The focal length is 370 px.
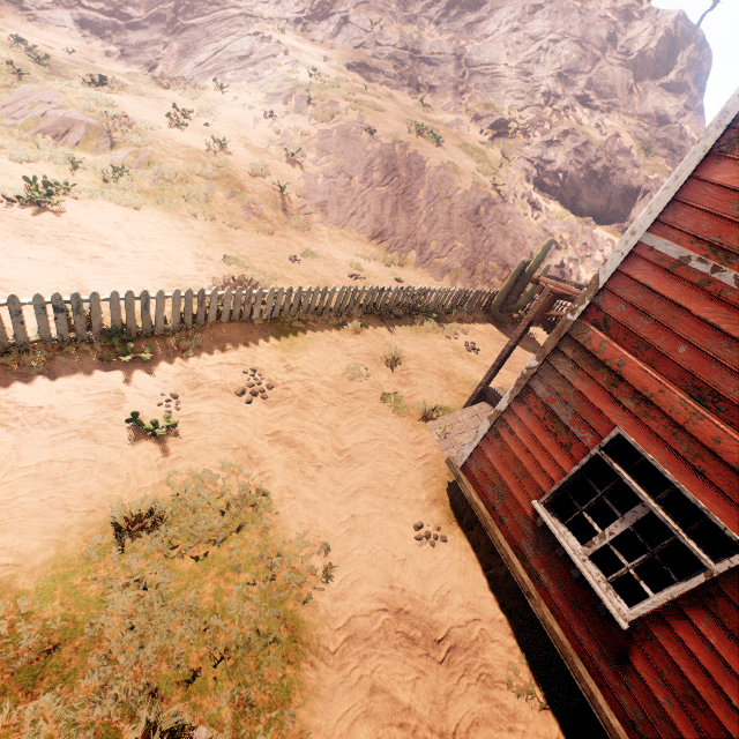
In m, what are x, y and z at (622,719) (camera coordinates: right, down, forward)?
(2.66, 3.67, 3.87)

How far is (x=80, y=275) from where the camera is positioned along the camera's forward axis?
7594 millimetres

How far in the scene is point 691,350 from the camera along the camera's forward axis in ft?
11.5

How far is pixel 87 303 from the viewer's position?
672cm

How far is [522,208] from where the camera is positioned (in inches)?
802

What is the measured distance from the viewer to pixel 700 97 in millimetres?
34875

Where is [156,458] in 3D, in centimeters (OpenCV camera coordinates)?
(-310, 130, 538)

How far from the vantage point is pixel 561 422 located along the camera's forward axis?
4609 millimetres

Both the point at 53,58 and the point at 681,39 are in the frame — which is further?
the point at 681,39

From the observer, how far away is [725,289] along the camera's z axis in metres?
3.31

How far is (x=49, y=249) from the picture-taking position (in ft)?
25.8

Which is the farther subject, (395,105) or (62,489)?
(395,105)

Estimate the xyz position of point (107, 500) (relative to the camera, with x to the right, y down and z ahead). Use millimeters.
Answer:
(-3337, 1672, 4715)

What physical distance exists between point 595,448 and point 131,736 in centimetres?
529

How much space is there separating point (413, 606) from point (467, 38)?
4005cm

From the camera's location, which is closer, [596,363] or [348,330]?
[596,363]

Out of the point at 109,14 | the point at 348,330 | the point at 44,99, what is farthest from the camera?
the point at 109,14

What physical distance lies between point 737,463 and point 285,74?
25952mm

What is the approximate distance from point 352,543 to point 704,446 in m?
4.33

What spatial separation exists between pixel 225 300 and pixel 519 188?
20155 millimetres

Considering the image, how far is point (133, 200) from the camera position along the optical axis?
11.0m

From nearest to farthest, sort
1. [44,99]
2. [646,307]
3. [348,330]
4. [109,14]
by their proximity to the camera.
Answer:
[646,307] < [348,330] < [44,99] < [109,14]

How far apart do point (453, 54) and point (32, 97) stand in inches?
1104
